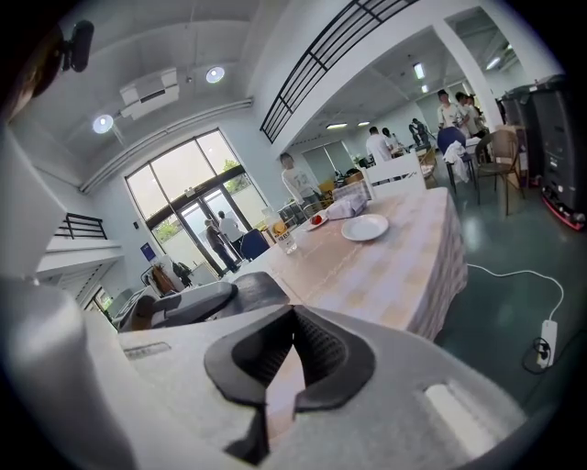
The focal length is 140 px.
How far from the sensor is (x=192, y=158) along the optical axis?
328.1 centimetres

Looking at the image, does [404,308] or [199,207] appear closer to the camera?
[404,308]

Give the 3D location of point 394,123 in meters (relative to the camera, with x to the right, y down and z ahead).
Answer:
(3.437, -3.812, 3.350)

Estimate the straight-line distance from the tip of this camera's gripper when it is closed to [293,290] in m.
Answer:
0.216

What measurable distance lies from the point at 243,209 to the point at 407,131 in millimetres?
6008

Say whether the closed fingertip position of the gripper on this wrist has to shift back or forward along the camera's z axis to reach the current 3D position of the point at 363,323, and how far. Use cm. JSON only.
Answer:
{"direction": "back", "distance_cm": 3.6}

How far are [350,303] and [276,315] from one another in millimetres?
162

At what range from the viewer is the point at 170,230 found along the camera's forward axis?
3.107 m

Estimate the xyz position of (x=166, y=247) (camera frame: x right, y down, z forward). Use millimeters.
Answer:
(-3559, 349, 3050)

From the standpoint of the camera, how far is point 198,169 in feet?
11.156

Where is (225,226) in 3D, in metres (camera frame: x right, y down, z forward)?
(-1.870, -0.232, 3.524)

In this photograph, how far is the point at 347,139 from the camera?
5042mm

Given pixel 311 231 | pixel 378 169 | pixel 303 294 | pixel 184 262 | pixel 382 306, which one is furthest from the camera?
pixel 184 262

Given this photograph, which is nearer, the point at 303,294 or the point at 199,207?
the point at 303,294

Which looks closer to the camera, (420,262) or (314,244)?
(420,262)

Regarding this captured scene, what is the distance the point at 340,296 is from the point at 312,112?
3.763 metres

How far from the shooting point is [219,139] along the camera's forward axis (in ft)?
11.826

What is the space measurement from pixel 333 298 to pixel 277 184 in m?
4.467

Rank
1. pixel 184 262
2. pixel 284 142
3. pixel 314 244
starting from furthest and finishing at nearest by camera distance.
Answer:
pixel 284 142 > pixel 184 262 > pixel 314 244

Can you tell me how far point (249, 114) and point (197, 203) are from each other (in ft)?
11.388

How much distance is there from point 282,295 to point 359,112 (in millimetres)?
5525

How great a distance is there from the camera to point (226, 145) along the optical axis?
12.183 feet

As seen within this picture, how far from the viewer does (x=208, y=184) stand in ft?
11.695

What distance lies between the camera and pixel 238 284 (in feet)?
0.469

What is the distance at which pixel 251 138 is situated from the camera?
385.2 centimetres

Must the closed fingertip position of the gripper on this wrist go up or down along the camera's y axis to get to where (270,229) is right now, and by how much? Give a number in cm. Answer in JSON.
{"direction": "up", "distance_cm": 7.4}

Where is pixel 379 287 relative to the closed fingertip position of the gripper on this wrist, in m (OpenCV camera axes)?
(0.141, 0.031, 0.085)
